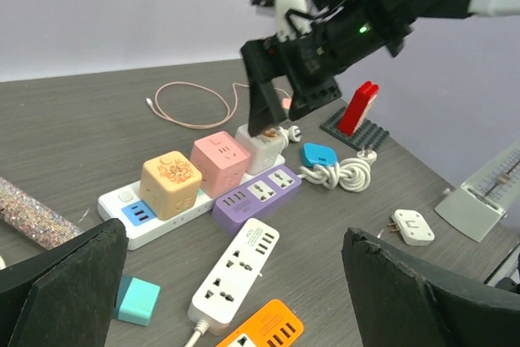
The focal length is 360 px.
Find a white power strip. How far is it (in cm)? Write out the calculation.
Pixel: (218, 297)
Opposite edges: (216, 265), (251, 286)
Apparent size = sqrt((251 - 216)^2 + (286 - 265)^2) = 41 px
Real size ≈ 4.8 cm
Distance = focal length * real size / apparent size = 360 * 4.8 / 41 = 42.1 cm
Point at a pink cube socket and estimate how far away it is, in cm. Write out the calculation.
Pixel: (218, 156)
Opposite edges: (211, 135), (232, 188)
Apparent size = sqrt((232 - 211)^2 + (188 - 135)^2) = 57 px
Real size ≈ 7.9 cm
Distance = focal length * real size / apparent size = 360 * 7.9 / 57 = 49.9 cm
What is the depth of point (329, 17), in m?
0.385
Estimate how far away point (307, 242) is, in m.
0.534
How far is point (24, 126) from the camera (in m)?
0.546
